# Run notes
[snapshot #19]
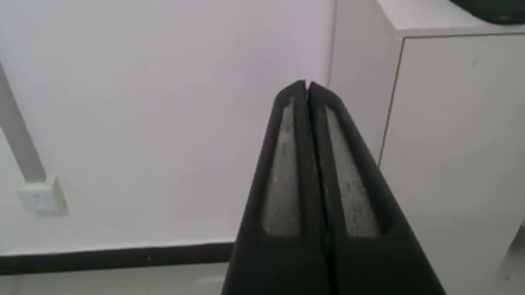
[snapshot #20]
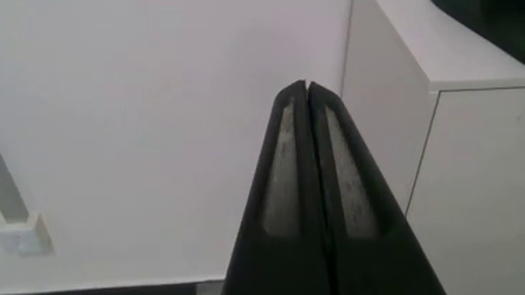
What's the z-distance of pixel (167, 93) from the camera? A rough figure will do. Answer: 68 centimeters
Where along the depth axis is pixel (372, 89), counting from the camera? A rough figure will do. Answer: 53 centimeters
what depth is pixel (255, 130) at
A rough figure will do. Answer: 73 centimeters
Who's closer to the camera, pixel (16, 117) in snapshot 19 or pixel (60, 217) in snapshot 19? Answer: pixel (16, 117) in snapshot 19
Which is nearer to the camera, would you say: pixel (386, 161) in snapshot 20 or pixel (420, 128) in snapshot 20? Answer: pixel (420, 128) in snapshot 20
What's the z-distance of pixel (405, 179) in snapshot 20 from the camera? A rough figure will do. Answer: 45 centimeters
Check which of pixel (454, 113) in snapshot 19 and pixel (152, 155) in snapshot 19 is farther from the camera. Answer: pixel (152, 155) in snapshot 19
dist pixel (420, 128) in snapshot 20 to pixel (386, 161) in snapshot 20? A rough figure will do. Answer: 11 centimeters
